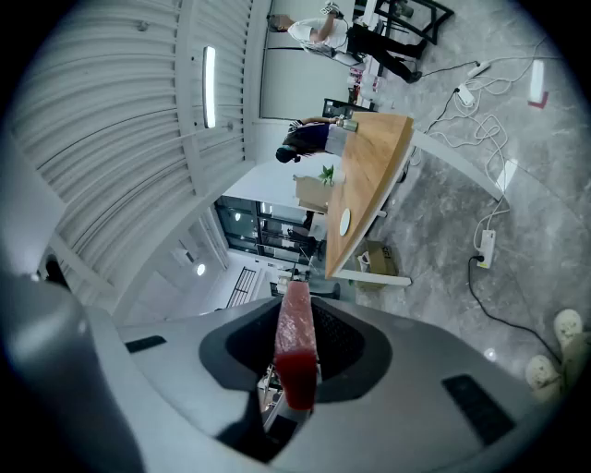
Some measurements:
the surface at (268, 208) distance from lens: 5.0 metres
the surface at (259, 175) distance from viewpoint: 3.8 metres
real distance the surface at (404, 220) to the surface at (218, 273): 8.6 metres
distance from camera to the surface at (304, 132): 1.2 metres
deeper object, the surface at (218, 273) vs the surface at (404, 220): the surface at (218, 273)
